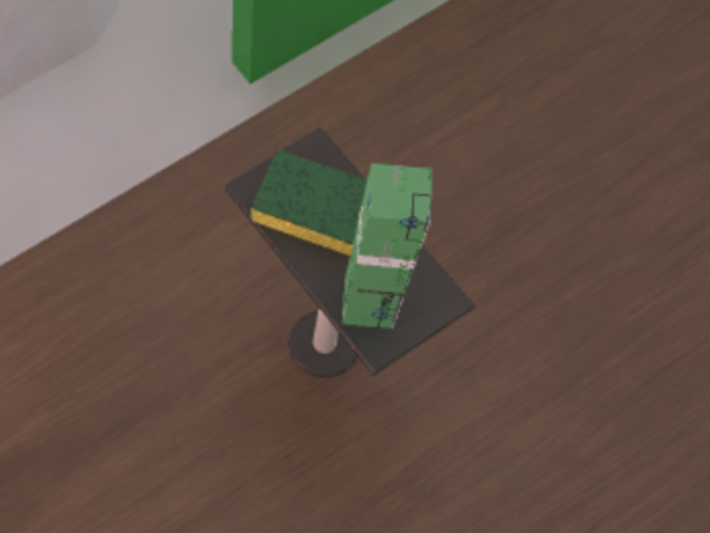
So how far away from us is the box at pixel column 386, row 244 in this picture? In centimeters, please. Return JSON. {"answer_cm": 78.6}
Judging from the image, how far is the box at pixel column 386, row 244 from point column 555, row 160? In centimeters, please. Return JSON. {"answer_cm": 54.6}
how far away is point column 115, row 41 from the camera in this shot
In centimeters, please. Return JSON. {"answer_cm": 202.3}
